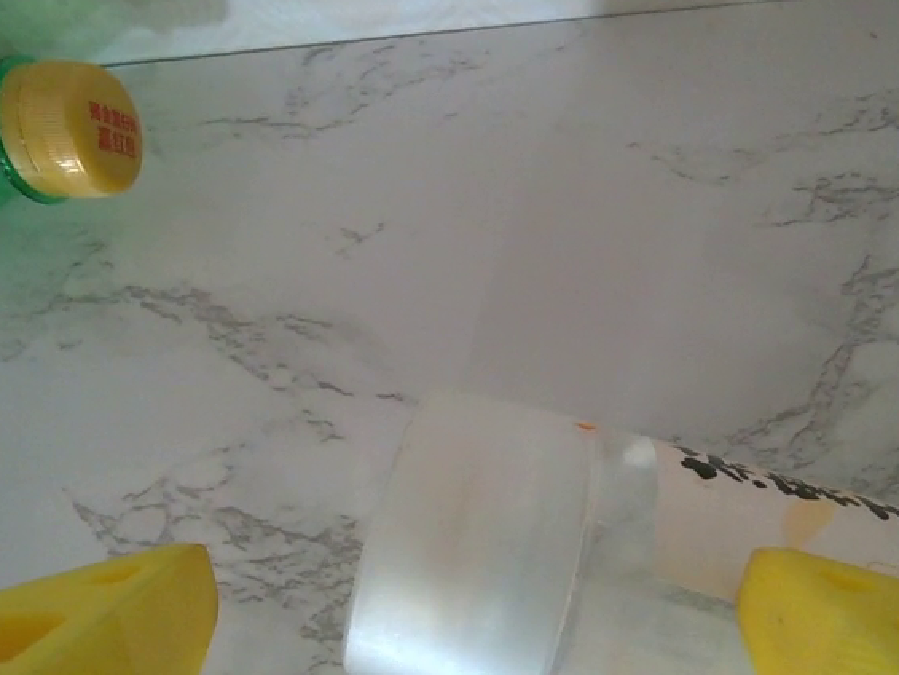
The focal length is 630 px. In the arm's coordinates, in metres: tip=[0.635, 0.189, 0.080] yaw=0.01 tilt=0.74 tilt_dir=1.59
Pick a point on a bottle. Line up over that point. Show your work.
Bottle: pixel (53, 126)
Spot straight below the gripper: (480, 580)
Offset right in the picture: about -0.091 m
Offset up in the picture: about 0.090 m
Picture right, in the arm's axes = (cos(yaw), sin(yaw)) = (cos(0.01), sin(0.01)) = (1.000, 0.010)
Picture up, in the arm's axes = (-sin(yaw), cos(yaw)) = (-0.010, 1.000)
Move = offset right * picture right + offset up * picture up = -0.091 * (1.000, 0.010) + 0.090 * (-0.010, 1.000) = (-0.092, 0.089) m
New position = tip + move = (0.635, 0.189) + (-0.092, 0.089) = (0.543, 0.278) m
Length of the move = sqrt((-0.092)^2 + 0.089^2) = 0.128 m
Lined up already (within 0.02 m)? 0.128 >= 0.02, so no
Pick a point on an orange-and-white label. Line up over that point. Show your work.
Orange-and-white label: pixel (722, 509)
Spot straight below the gripper: (480, 580)
Offset right in the picture: about 0.040 m
Offset up in the picture: about 0.011 m
Picture right, in the arm's axes = (cos(yaw), sin(yaw)) = (cos(0.01), sin(0.01)) = (1.000, 0.010)
Picture up, in the arm's axes = (-sin(yaw), cos(yaw)) = (-0.010, 1.000)
Move = offset right * picture right + offset up * picture up = 0.040 * (1.000, 0.010) + 0.011 * (-0.010, 1.000) = (0.040, 0.011) m
New position = tip + move = (0.635, 0.189) + (0.040, 0.011) = (0.675, 0.200) m
Length of the move = sqrt(0.040^2 + 0.011^2) = 0.041 m
Lined up already (within 0.02 m)? 0.041 >= 0.02, so no
